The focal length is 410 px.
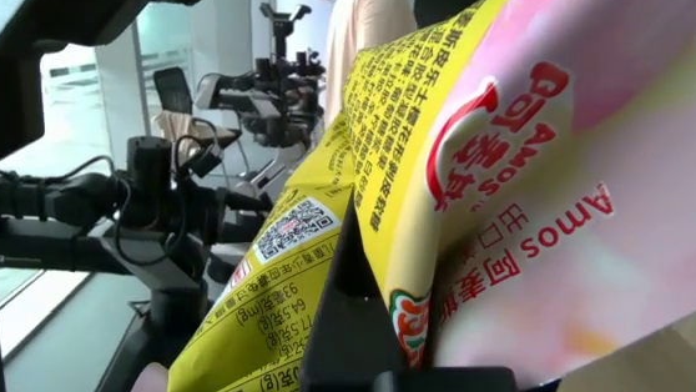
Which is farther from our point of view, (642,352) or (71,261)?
(642,352)

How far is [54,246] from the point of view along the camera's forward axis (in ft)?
1.793

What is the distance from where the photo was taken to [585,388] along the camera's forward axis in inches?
26.58

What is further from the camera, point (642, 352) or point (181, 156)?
point (642, 352)

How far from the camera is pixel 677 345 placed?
0.763m

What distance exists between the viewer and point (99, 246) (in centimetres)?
55.5

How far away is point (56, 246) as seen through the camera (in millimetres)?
547

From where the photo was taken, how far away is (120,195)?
1.759 ft

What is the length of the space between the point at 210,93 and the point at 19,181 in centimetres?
115.3

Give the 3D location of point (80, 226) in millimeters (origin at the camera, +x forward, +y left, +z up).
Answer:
(539, 349, -40)

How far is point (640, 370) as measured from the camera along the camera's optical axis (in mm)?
710

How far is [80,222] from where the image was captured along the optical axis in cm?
53.4

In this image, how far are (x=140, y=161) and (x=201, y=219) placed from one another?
0.353 feet

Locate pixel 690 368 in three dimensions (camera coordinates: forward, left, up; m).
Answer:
(0.711, -0.624, -0.315)

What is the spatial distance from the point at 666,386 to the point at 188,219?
0.830 m

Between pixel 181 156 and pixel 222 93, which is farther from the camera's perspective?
pixel 222 93

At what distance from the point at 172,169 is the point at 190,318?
0.227 metres
